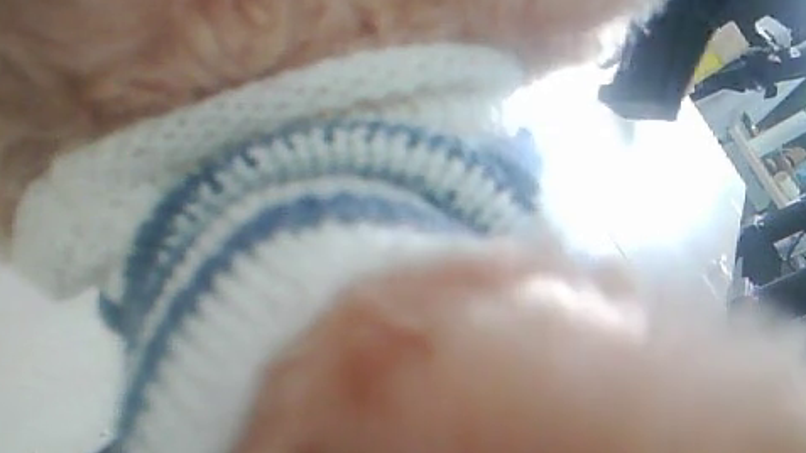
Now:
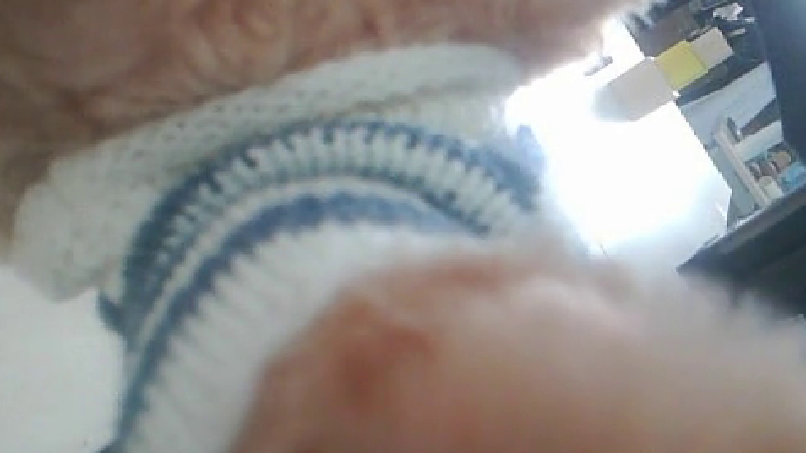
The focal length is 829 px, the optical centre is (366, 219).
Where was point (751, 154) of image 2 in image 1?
[766, 150]
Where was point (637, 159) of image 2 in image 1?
[652, 154]
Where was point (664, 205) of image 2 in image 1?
[679, 200]
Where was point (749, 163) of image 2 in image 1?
[764, 158]
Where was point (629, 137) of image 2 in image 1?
[643, 132]
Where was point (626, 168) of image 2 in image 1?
[640, 163]
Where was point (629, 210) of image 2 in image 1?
[643, 205]
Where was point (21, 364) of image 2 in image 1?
[38, 355]
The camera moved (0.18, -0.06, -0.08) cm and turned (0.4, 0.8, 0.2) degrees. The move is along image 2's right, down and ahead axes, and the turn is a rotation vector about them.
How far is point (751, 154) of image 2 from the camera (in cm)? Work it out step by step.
Match in image 1: (766, 150)
Lens distortion: small
With the camera's turn undone = (766, 150) rotated by (-0.4, -0.8, -0.2) degrees = (751, 155)
Shift in y = 155 − 154 = 1 px, too small to triangulate
Depth by eye ≈ 247.8 cm
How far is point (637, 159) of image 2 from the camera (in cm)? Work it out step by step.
Match in image 1: (652, 154)
Lens distortion: small
With the camera's turn undone = (652, 154) rotated by (-0.4, -0.8, -0.2) degrees = (639, 159)
Shift in x = 639 − 637 = 2 px, too small to triangulate
Depth by eye ≈ 125.7 cm
